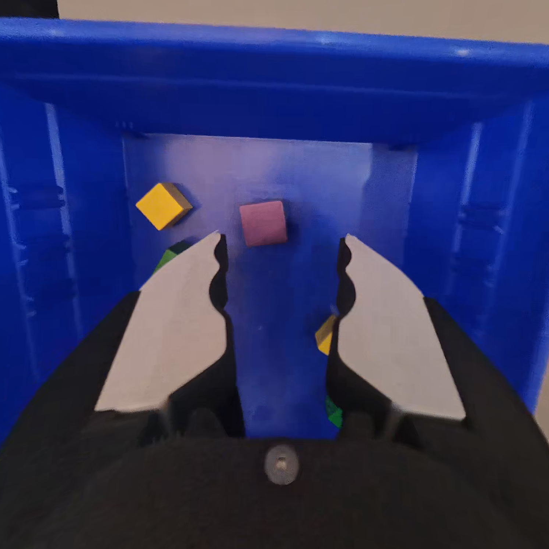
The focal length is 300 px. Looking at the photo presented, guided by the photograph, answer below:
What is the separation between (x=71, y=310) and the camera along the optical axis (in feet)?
0.521

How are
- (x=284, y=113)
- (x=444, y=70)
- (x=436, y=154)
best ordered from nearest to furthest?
(x=444, y=70)
(x=284, y=113)
(x=436, y=154)

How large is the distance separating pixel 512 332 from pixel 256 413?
18.4cm

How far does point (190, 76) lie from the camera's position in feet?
0.337

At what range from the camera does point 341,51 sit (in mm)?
81

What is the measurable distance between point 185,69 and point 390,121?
0.305 ft

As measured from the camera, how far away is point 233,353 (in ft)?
0.254

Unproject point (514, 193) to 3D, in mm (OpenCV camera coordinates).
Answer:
(93, -32, 109)

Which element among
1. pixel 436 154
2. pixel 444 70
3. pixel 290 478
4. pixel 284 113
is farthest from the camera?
pixel 436 154

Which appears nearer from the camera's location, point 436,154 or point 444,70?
point 444,70

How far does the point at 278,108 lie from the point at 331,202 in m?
0.075

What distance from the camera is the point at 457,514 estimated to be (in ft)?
0.149

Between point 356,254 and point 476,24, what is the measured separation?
16.6cm

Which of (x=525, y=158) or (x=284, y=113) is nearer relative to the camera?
(x=525, y=158)

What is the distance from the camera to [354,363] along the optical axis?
0.234 ft

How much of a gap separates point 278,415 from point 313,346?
65mm

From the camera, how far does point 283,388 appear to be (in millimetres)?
230

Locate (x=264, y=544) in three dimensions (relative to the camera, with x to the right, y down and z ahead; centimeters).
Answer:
(-0.1, 3.7, 4.3)

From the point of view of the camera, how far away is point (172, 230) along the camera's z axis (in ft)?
0.654

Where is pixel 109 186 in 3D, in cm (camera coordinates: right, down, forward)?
(-9.6, -5.2, 17.6)

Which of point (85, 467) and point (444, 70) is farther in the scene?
point (444, 70)

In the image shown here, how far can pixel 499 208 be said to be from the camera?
116 millimetres

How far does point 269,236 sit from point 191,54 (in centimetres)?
9.8
